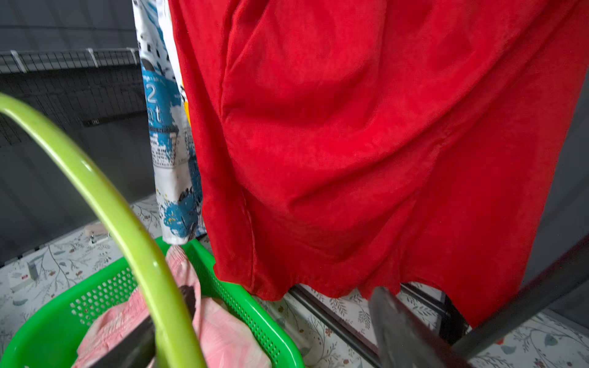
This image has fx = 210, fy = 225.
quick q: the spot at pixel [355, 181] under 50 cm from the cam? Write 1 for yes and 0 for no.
1
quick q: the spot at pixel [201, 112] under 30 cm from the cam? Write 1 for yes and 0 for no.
1
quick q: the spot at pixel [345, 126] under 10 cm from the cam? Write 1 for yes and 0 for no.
0
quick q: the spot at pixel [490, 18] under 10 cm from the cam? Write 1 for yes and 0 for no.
0
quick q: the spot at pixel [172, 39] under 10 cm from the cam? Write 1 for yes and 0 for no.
0
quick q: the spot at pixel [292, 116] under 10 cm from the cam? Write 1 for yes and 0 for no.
0
